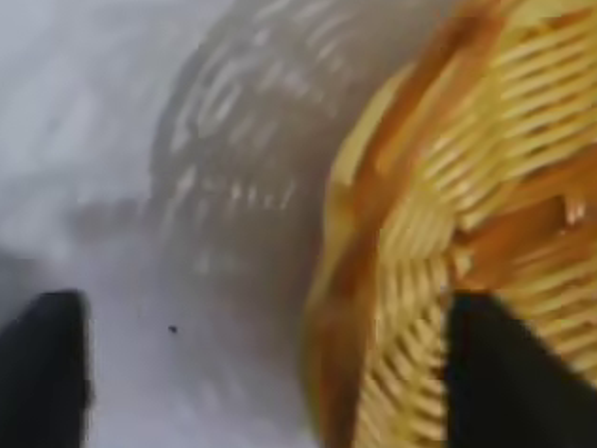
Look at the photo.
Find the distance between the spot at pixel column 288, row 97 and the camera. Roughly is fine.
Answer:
The range from the camera to the spot at pixel column 288, row 97 is 16cm.
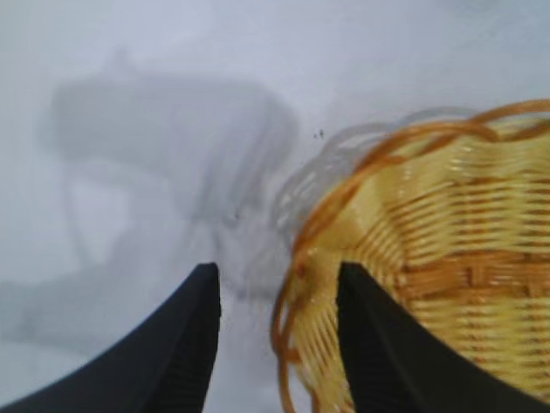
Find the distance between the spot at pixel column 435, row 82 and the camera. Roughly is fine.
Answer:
The range from the camera to the spot at pixel column 435, row 82 is 17cm.
